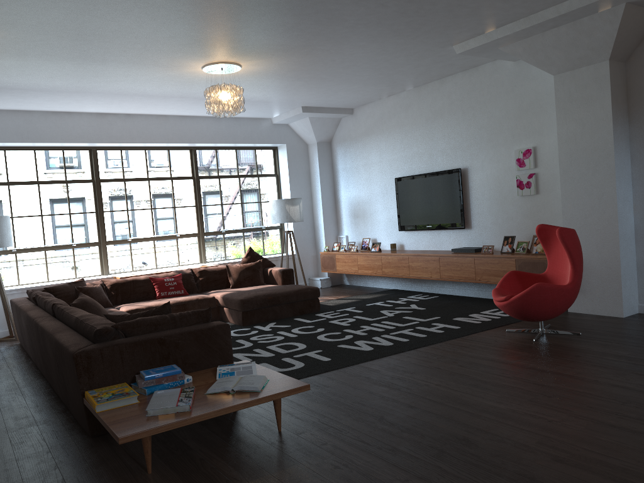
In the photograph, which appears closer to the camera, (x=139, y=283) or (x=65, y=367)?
(x=65, y=367)

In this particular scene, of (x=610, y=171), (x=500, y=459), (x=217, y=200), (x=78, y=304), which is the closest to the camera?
(x=500, y=459)

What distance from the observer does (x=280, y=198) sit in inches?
396

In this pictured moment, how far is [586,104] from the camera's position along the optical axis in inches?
223

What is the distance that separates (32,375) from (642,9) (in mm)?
6535

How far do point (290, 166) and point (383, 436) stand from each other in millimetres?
7182

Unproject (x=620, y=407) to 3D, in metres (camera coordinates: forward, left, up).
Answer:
(3.26, -1.75, -0.97)

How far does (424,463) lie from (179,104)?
647 cm

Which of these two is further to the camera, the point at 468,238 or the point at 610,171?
the point at 468,238

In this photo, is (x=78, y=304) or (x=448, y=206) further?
(x=448, y=206)

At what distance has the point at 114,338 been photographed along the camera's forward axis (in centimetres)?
374

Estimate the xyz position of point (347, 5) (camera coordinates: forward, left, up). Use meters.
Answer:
(4.68, -0.21, 1.98)

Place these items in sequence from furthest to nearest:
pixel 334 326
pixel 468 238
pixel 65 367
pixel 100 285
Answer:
pixel 468 238 > pixel 100 285 > pixel 334 326 > pixel 65 367

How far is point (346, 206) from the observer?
383 inches

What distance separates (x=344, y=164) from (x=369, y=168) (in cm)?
70

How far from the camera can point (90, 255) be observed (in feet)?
27.3

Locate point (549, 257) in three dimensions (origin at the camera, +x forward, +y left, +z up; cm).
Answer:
(541, -221, -16)

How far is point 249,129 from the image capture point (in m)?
9.38

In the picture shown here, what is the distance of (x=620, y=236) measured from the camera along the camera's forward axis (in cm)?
553

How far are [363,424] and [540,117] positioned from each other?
4625 millimetres

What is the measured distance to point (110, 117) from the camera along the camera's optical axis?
8.12 meters

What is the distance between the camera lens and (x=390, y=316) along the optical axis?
6.57 meters

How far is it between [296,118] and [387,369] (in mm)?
5812
